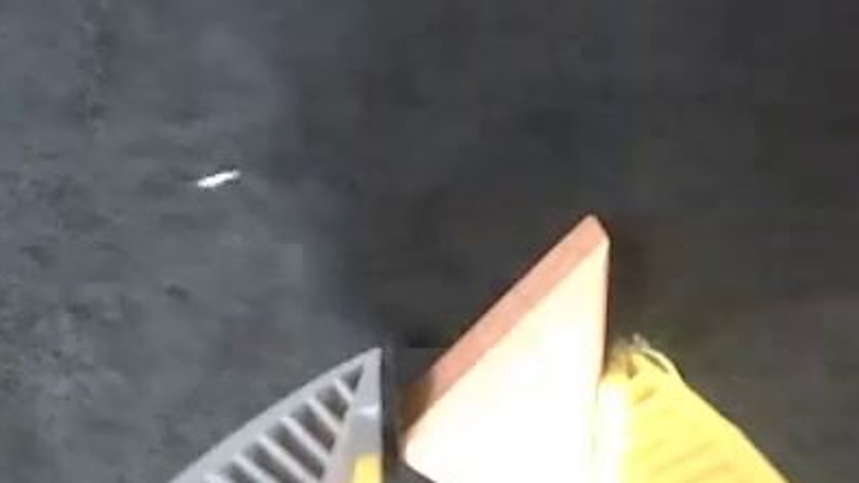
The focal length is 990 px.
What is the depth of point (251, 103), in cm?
10.1
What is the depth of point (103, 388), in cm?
11.8
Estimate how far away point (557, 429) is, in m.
0.116
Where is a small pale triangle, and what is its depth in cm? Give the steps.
Location: (531, 399)
Edge pixels: (421, 389), (597, 399)
Size in the image = √((597 − 421)² + (399 − 389)²) = 176 px
Actual size ≈ 2.0 cm
Distance = focal length × actual size / size in the image = 990 × 2.0 / 176 = 11.2 cm
